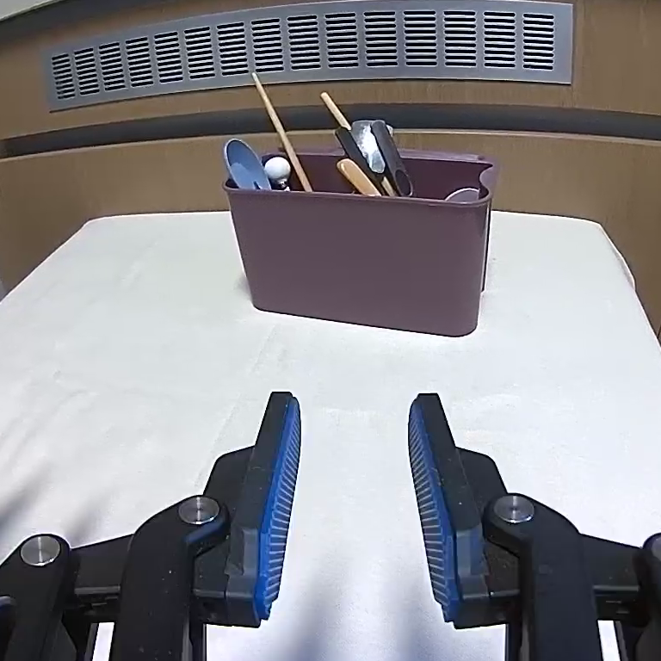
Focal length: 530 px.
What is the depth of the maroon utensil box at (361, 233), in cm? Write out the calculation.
Physical span ≈ 18.2 cm
Edge pixels: (233, 219), (487, 248)
Span in pixels = √((487 − 233)² + (248 − 219)²) = 256 px
Depth = focal length × physical span / span in pixels = 530 × 18.2 / 256 = 37.7 cm
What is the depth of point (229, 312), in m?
0.421
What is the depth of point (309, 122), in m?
0.536
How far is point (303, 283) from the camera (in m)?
0.391
